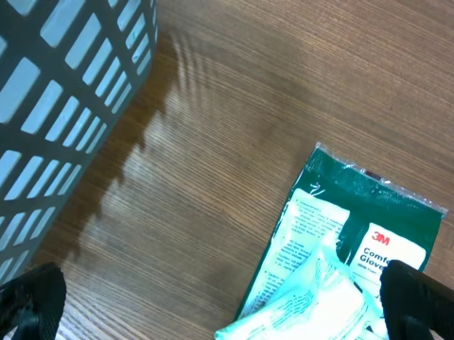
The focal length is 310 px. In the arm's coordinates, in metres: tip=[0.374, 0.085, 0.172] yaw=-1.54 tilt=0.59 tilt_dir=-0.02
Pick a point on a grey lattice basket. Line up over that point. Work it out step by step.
Grey lattice basket: pixel (36, 64)
Where the gripper would land: (216, 235)
Gap right in the image: about -0.075 m
Gap up in the image: about 0.078 m
Image right, in the arm's axes = (cos(yaw), sin(yaw)) = (cos(-1.54), sin(-1.54)) = (0.031, -1.000)
Image up, in the arm's axes = (-sin(yaw), cos(yaw)) = (1.000, 0.031)
Move = gap right * image right + gap up * image up = -0.075 * (0.031, -1.000) + 0.078 * (1.000, 0.031) = (0.076, 0.077) m
Goal = tip + move = (0.374, 0.085) + (0.076, 0.077) = (0.450, 0.162) m
Distance to move = sqrt(0.076^2 + 0.077^2) = 0.108 m
Lined up before moving (within 0.02 m)? 0.108 >= 0.02, so no
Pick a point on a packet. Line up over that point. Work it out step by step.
Packet: pixel (344, 202)
Where the gripper would land: (216, 235)
Gap right in the image: about 0.114 m
Gap up in the image: about 0.032 m
Image right, in the arm's axes = (cos(yaw), sin(yaw)) = (cos(-1.54), sin(-1.54)) = (0.031, -1.000)
Image up, in the arm's axes = (-sin(yaw), cos(yaw)) = (1.000, 0.031)
Move = gap right * image right + gap up * image up = 0.114 * (0.031, -1.000) + 0.032 * (1.000, 0.031) = (0.036, -0.113) m
Goal = tip + move = (0.374, 0.085) + (0.036, -0.113) = (0.410, -0.028) m
Distance to move = sqrt(0.036^2 + (-0.113)^2) = 0.119 m
Lined up before moving (within 0.02 m)? 0.119 >= 0.02, so no
